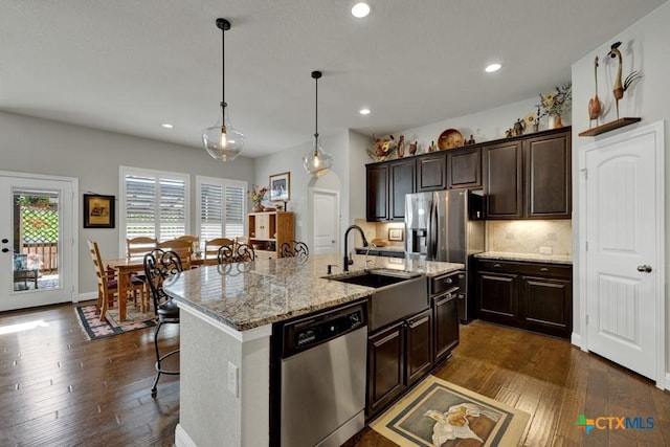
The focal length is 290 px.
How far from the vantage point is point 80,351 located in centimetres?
300

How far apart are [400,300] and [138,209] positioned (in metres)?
5.54

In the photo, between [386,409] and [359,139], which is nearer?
[386,409]

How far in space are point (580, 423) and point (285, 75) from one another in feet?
12.9

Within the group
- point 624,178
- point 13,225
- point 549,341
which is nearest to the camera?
point 624,178

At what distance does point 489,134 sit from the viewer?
14.2 feet

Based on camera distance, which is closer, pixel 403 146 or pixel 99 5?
pixel 99 5

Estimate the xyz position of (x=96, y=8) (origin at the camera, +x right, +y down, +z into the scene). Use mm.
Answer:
(-1822, -1642, 2223)

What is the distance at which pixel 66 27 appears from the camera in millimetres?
2428

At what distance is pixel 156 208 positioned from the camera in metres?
5.77

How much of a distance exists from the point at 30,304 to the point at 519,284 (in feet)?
23.6

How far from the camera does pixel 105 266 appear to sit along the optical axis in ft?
13.9

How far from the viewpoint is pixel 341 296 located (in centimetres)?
162

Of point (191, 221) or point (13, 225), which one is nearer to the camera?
point (13, 225)

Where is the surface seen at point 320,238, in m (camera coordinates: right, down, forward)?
(-0.30, 0.31, 6.14)

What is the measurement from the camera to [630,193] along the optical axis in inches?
103

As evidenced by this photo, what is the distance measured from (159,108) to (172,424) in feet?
13.1

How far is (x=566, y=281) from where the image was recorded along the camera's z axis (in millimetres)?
3279

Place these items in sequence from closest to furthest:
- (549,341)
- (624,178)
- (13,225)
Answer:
(624,178)
(549,341)
(13,225)

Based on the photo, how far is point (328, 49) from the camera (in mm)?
2781

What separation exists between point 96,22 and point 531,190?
4772 mm

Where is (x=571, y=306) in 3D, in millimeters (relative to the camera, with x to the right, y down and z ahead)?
(2630, 921, 3236)

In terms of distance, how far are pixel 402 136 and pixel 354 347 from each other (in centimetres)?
440
